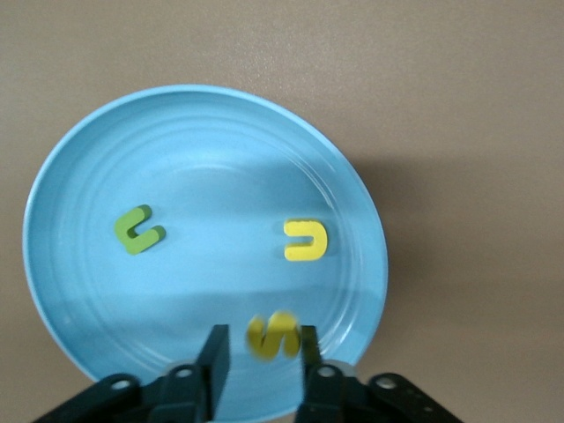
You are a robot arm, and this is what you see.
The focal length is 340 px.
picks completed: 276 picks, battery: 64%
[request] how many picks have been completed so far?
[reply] 276 picks have been completed.
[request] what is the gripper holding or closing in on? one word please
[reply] letter
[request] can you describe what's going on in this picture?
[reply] a round blue plate sits on a plain brownish surface with a few small letter-shaped pieces on it, one green and two yellow. a black gripper reaches in from the bottom, with its two fingers on either side of one of the yellow pieces.
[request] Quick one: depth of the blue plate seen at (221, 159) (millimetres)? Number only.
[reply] 186
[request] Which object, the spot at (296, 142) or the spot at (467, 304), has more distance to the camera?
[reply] spot at (467, 304)
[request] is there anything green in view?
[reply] yes, one small piece
